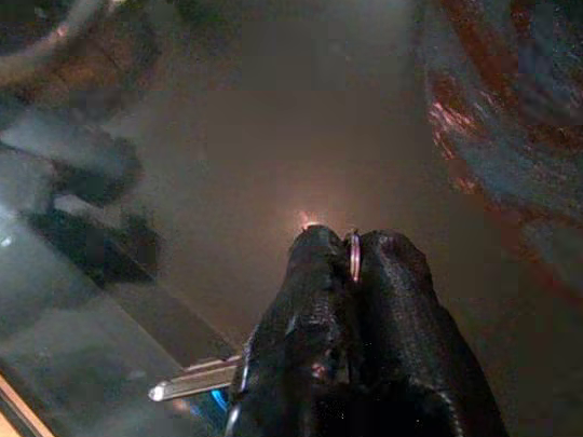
How far is the keys near <352, 257> from me, looking through this camera? (in mm)
about 84 mm
How far is the point at <458, 350> from me, looking through this camera? (in mm)
about 64 mm
How far is the point at <313, 290> from me, looking through this camera? (in mm)
about 70 mm
How far is the point at <442, 352> from me, looking through this camera? (in mm)
about 62 mm
